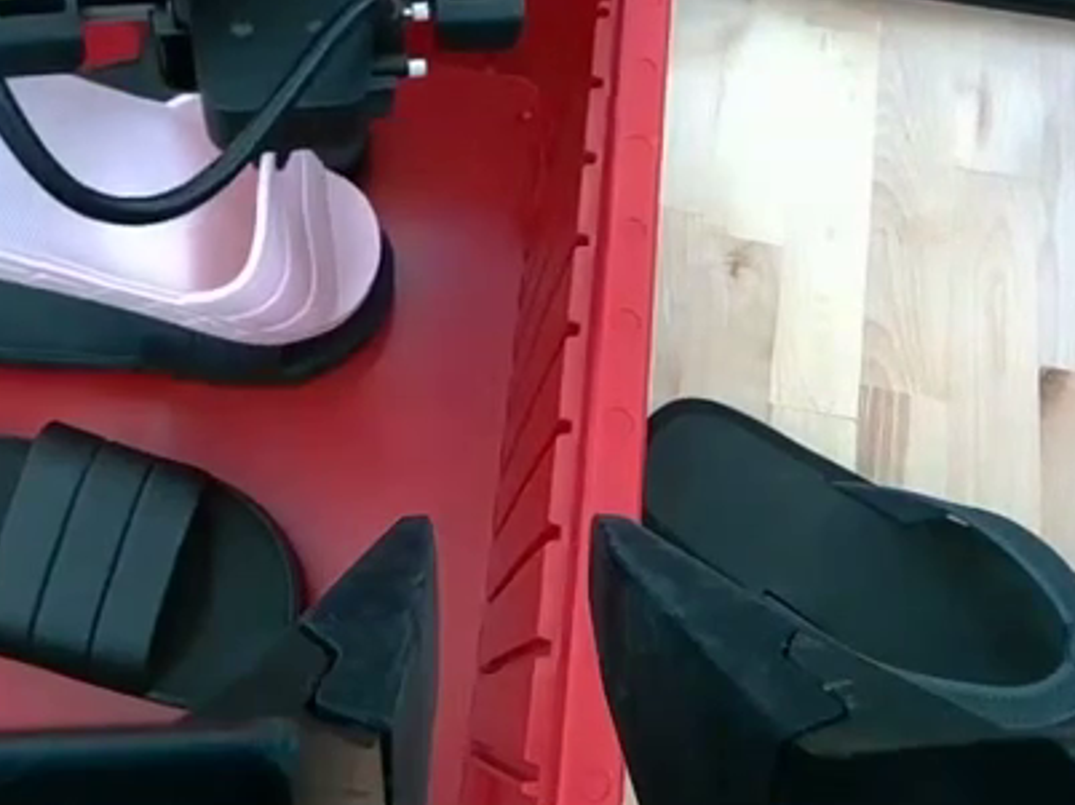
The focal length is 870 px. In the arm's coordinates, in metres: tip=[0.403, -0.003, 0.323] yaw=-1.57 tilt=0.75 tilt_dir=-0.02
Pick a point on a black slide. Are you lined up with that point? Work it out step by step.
Black slide: at (151, 343)
Spot straight below the gripper: (447, 702)
Offset right in the image: about -0.147 m
Offset up in the image: about 0.165 m
Image right, in the arm's axes = (cos(yaw), sin(yaw)) = (cos(-1.57), sin(-1.57)) = (0.001, -1.000)
Image up, in the arm's axes = (-sin(yaw), cos(yaw)) = (1.000, 0.001)
Move = offset right * image right + offset up * image up = -0.147 * (0.001, -1.000) + 0.165 * (1.000, 0.001) = (0.165, 0.147) m
Target = tip + move = (0.403, -0.003) + (0.165, 0.147) = (0.568, 0.144) m
Length of the move = sqrt(0.165^2 + 0.147^2) = 0.221 m
Lined up (within 0.02 m)? 0.221 >= 0.02, so no
